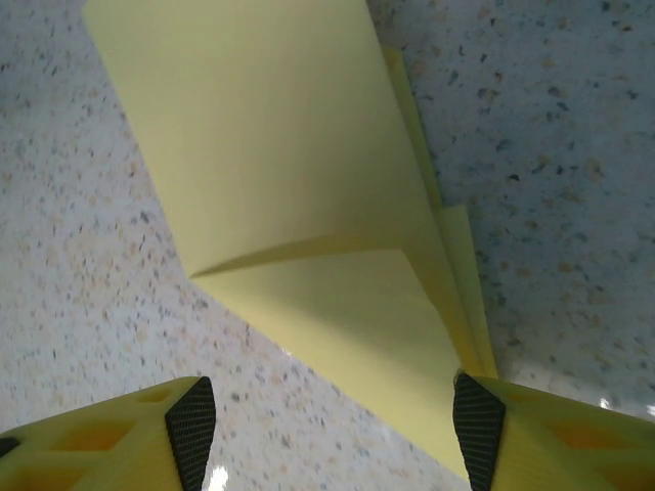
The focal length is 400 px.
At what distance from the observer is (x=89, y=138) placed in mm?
151

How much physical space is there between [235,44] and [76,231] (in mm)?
105

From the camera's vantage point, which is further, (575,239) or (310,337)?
(310,337)

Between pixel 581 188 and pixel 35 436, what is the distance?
11.8cm

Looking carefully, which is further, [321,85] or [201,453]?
[321,85]

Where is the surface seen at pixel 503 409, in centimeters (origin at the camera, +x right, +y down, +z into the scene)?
(3.1, 2.9, 7.1)

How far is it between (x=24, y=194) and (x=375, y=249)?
160mm

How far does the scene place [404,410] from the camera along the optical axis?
0.390ft

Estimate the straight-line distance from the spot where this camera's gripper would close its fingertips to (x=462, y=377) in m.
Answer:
0.029

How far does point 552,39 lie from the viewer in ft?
0.288

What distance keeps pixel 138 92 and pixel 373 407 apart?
5.14 inches

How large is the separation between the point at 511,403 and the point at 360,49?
0.090 m

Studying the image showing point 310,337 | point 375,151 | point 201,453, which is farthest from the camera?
point 310,337

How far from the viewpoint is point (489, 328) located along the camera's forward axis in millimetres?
106

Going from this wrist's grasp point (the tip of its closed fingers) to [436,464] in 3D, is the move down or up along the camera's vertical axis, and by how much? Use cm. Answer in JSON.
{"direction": "down", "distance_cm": 3.0}

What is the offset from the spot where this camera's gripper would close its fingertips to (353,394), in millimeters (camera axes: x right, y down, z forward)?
(6, 11, 33)

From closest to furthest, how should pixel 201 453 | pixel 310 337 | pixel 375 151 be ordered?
pixel 201 453, pixel 375 151, pixel 310 337

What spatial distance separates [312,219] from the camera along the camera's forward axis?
0.119m

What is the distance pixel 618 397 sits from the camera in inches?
3.81

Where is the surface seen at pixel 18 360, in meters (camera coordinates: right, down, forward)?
(-0.158, 0.057, 0.202)

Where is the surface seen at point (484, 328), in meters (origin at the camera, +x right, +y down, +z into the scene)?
(0.041, 0.021, 0.105)

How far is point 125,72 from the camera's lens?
137 millimetres

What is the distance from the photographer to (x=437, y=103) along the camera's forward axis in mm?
100

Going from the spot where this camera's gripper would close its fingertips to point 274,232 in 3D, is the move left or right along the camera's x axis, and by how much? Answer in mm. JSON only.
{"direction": "left", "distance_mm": 18}

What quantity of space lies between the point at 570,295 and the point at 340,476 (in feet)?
0.309

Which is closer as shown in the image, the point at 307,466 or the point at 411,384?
the point at 411,384

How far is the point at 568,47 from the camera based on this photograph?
8.7 cm
